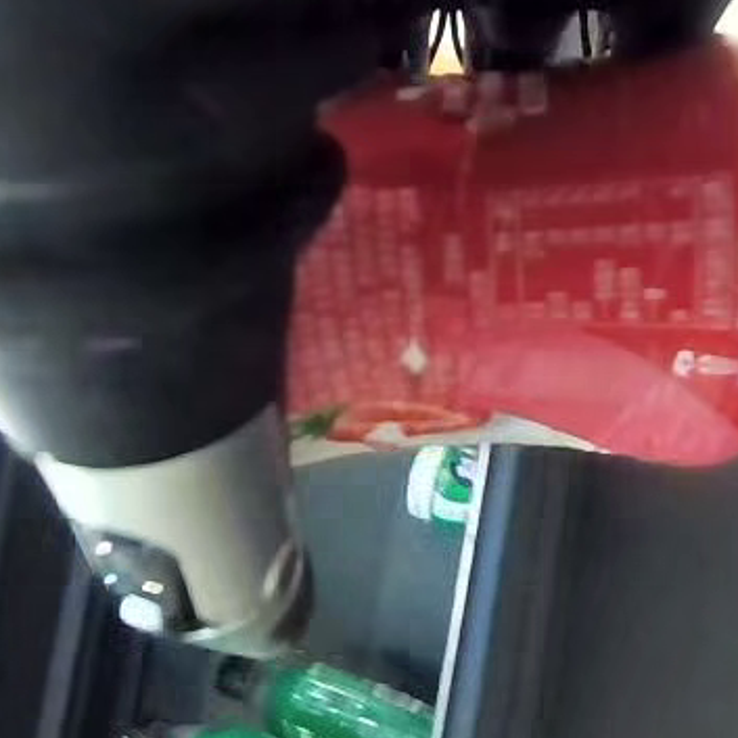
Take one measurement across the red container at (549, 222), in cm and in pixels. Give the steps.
Physical size: about 5.3 cm
Edges: (547, 444), (551, 70)
Size in the image = sqrt((551 - 547)^2 + (444 - 70)^2) = 374 px
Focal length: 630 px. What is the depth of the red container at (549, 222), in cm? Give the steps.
Depth = focal length * physical size / size in the image = 630 * 5.3 / 374 = 8.9 cm
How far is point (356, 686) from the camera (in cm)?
45.6
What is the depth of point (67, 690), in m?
0.545
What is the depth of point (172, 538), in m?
0.073
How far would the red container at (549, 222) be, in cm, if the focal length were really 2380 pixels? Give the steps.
Depth = focal length * physical size / size in the image = 2380 * 5.3 / 374 = 33.7 cm
